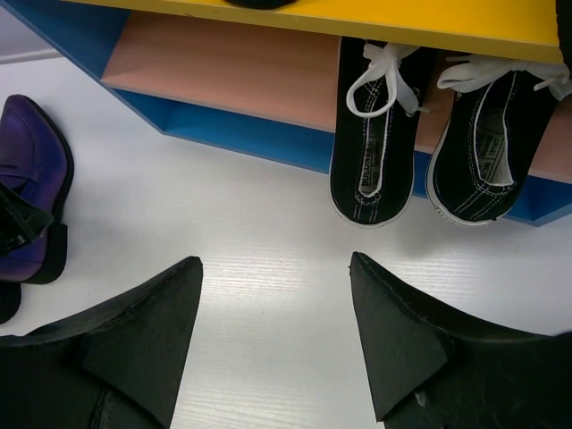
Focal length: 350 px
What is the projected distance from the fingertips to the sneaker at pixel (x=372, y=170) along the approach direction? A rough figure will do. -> I'd say 10 centimetres.
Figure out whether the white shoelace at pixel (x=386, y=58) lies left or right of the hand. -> right
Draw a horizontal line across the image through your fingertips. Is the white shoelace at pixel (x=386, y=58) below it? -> No.
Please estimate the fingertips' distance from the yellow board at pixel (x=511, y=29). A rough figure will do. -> About 15 centimetres straight-line.
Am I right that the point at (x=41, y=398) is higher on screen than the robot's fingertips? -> No.
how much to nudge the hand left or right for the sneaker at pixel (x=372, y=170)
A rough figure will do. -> Just about 6 centimetres right.
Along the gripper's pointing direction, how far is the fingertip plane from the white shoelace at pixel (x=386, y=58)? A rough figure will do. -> 13 centimetres ahead.
